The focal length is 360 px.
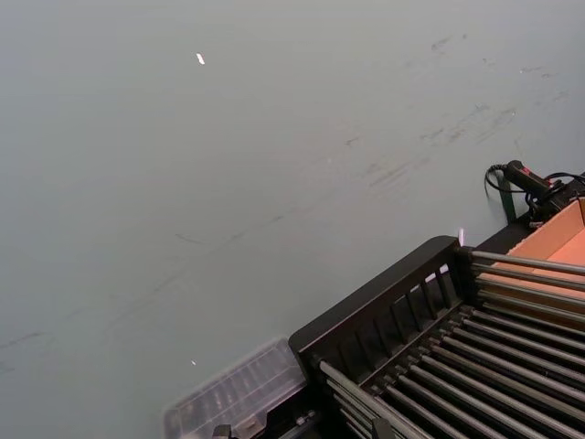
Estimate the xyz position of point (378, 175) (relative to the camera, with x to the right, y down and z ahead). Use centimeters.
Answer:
(10.3, -5.5, 45.2)

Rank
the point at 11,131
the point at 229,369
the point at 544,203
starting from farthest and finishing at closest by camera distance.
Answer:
the point at 544,203
the point at 229,369
the point at 11,131

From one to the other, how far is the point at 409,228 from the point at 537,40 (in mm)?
356

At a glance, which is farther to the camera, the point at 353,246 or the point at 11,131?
the point at 353,246

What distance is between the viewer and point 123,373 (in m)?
0.349

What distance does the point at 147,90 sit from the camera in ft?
1.094

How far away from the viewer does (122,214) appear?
336 millimetres

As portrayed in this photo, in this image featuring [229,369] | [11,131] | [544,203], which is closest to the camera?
[11,131]

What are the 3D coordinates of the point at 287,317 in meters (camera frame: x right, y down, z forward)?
(-0.009, 0.113, 0.418)

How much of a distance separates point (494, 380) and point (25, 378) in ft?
1.307

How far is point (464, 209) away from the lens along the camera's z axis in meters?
0.521

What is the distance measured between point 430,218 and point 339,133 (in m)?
0.180

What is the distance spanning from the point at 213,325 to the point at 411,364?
0.660ft

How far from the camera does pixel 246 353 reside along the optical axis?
40.0 centimetres

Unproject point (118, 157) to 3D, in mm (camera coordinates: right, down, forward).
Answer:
(-162, -57, 329)

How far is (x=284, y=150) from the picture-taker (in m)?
0.397

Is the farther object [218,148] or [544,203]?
[544,203]

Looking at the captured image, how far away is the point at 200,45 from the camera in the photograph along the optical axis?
1.140 feet

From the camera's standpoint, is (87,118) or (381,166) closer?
(87,118)

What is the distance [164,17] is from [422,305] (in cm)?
38.2

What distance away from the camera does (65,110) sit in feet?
1.017

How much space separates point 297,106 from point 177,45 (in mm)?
133

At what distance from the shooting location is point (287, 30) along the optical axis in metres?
0.381
